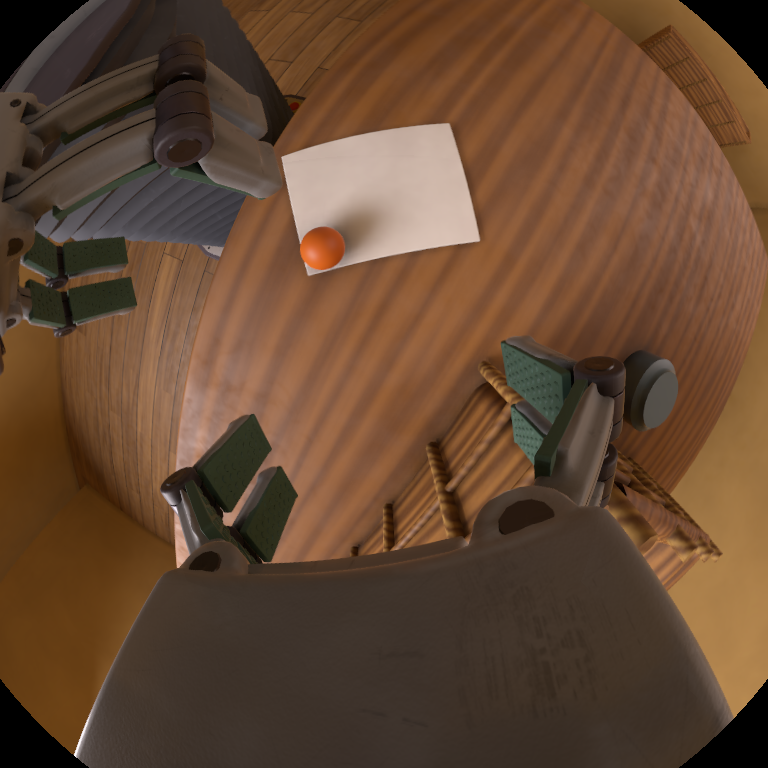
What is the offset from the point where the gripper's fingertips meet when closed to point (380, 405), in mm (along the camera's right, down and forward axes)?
(-5, 4, 202)

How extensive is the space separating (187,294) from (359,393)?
1.121 metres

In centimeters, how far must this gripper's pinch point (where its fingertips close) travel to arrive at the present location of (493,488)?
13.3

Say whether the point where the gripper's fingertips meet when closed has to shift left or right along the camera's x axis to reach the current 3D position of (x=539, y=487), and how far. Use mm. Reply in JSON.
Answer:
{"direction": "right", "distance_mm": 23}

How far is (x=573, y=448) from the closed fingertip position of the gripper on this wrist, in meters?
0.089

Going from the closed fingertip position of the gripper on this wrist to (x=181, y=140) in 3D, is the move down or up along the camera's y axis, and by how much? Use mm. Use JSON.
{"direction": "up", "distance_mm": 76}

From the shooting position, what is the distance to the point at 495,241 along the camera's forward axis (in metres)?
0.265

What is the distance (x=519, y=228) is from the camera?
0.258 meters

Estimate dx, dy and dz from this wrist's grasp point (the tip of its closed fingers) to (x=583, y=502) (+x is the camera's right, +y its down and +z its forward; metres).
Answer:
(0.033, 0.000, -0.088)

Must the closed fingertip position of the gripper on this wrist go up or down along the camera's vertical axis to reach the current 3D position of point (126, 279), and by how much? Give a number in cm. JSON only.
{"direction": "up", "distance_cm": 8.4}

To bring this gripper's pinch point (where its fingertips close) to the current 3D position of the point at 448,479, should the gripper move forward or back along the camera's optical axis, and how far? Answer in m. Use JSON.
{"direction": "forward", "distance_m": 0.152}

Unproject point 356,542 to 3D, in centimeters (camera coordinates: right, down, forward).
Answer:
(-4.4, 25.2, 41.6)

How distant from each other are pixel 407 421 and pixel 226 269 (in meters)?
0.270

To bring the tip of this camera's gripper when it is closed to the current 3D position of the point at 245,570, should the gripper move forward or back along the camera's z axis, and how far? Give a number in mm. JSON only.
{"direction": "back", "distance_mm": 86}

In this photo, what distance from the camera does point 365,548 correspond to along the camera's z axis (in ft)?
1.274

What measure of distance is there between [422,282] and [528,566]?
11.22 inches

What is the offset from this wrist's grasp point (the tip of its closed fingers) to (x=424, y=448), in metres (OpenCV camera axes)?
(0.048, 0.059, 0.224)

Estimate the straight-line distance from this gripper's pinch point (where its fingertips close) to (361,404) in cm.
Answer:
20.3

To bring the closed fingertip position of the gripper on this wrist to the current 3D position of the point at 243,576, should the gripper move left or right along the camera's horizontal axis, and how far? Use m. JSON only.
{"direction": "left", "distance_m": 0.024}

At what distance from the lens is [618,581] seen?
0.018 m
